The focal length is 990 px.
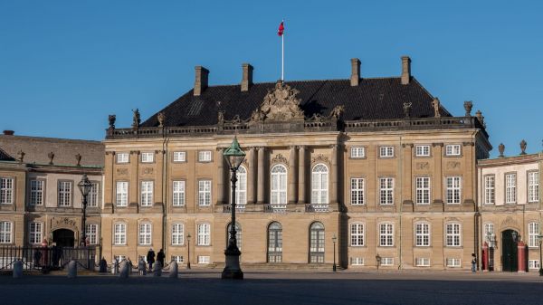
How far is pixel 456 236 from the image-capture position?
238 ft

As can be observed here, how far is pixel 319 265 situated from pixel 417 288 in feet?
123

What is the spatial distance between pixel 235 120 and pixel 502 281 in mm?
35524

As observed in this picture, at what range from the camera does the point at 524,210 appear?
69.2 meters

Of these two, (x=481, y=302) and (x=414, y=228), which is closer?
(x=481, y=302)

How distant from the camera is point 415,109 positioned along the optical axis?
75750 millimetres

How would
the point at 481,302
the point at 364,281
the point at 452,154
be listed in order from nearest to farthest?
the point at 481,302, the point at 364,281, the point at 452,154

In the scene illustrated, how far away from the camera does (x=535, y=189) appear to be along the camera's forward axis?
68.8 m

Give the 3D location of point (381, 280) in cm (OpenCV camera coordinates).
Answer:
(506, 587, 4559)

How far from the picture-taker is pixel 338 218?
73750mm

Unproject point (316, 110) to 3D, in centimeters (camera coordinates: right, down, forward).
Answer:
(354, -329, 7838)

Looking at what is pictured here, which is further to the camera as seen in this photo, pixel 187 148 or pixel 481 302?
pixel 187 148

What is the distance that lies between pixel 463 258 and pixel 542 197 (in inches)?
299

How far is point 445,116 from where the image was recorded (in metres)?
74.1

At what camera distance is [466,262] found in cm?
7156

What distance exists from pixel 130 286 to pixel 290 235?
41064 mm

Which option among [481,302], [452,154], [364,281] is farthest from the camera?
[452,154]

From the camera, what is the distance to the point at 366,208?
246 feet

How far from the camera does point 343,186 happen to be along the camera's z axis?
75.3 m

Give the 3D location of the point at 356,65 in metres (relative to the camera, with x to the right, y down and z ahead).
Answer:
(6.81, -6.99, 79.75)

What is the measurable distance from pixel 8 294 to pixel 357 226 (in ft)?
162

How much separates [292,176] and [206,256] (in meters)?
9.84

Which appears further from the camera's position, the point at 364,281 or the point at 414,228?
the point at 414,228
